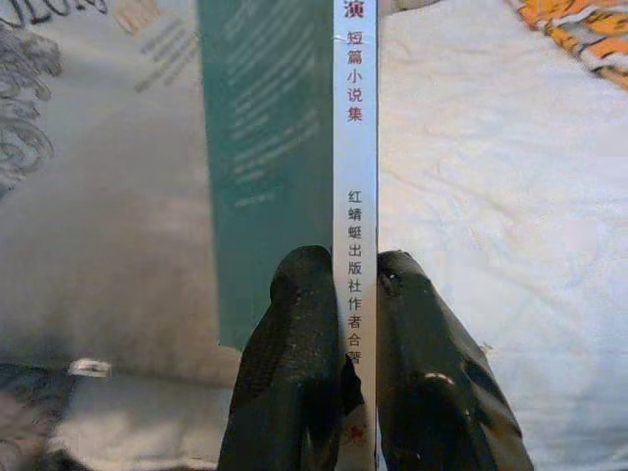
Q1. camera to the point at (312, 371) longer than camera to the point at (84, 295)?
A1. No

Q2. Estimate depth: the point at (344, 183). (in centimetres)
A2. About 7.9 cm from the camera.

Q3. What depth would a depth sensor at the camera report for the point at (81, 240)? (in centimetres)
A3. It's about 30.9 cm away.

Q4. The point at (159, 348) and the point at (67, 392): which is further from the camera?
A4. The point at (67, 392) is the farther one.

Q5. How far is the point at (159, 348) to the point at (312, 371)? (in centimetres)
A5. My estimate is 25.8 cm.

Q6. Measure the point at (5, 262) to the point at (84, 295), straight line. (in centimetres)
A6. About 7.9 cm.

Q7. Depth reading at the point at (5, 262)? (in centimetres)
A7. Somewhere near 30.3 cm.

